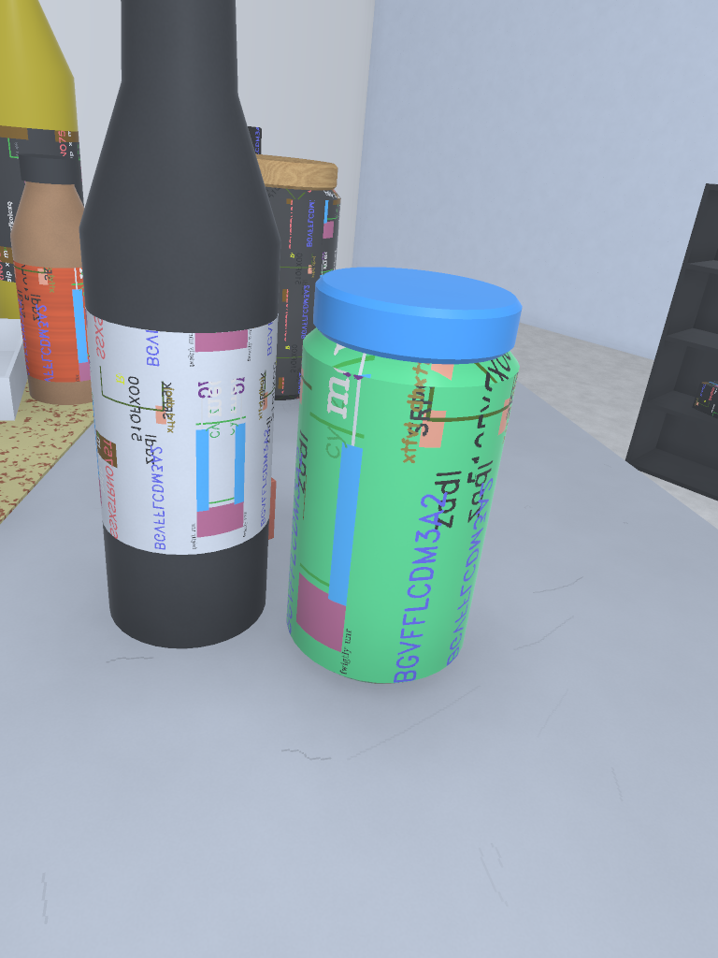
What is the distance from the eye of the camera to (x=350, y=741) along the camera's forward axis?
0.22 metres

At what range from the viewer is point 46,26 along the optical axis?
0.50 meters

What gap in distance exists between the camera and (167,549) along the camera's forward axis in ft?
0.75

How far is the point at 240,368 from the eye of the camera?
0.694ft

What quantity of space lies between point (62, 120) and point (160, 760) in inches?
19.32

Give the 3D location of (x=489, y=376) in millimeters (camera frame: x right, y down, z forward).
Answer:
(37, -29, 196)

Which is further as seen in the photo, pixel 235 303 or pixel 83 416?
pixel 83 416

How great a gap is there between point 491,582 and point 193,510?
0.14m

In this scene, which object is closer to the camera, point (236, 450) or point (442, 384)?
point (442, 384)

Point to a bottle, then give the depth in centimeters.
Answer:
(51, 281), 40.1 centimeters

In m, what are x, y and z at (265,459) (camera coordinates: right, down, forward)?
(-0.032, -0.007, 0.238)

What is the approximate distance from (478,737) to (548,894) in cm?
5.2

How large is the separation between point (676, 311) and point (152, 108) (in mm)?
1952

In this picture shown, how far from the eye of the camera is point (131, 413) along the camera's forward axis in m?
0.21

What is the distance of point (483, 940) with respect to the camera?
0.17m

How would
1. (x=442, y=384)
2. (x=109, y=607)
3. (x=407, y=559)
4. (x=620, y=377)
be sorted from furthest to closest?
1. (x=620, y=377)
2. (x=109, y=607)
3. (x=407, y=559)
4. (x=442, y=384)

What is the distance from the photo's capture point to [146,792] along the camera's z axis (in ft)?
0.64

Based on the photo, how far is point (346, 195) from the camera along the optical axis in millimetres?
4144
